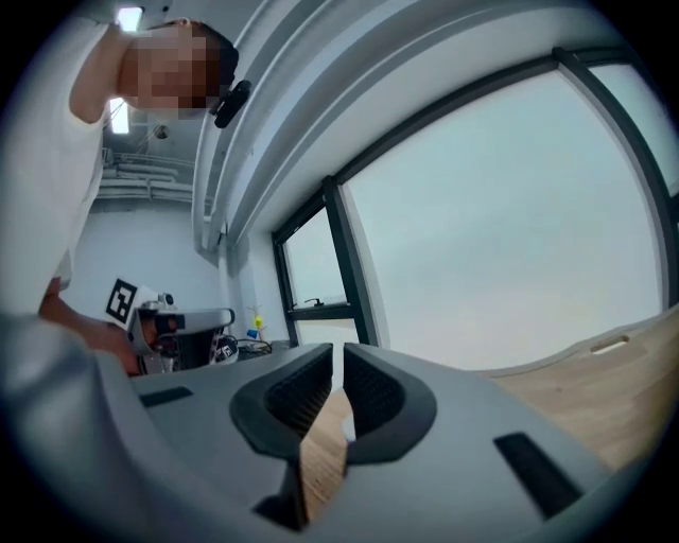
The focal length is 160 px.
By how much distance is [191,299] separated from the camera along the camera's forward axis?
64.68 inches

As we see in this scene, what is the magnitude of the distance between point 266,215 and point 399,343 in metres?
1.380

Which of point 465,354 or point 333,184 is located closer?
point 465,354

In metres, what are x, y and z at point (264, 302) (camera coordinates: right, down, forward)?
(-0.687, 0.316, 1.393)

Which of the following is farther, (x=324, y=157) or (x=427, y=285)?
(x=324, y=157)

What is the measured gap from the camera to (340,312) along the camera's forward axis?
40.61 inches

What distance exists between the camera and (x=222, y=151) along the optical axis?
1.664 m

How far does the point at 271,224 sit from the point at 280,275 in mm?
511

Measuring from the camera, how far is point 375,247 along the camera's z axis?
90.2 centimetres

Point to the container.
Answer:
(347, 428)

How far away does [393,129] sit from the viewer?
0.674 metres

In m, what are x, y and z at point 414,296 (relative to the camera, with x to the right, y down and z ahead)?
(0.382, 0.139, 0.755)

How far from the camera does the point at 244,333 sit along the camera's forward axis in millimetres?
1712

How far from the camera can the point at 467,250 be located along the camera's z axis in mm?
570

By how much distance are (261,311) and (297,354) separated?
1.461 meters

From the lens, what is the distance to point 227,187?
102.4 cm

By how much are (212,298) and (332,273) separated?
1875 mm

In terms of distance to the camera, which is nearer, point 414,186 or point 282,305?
point 414,186
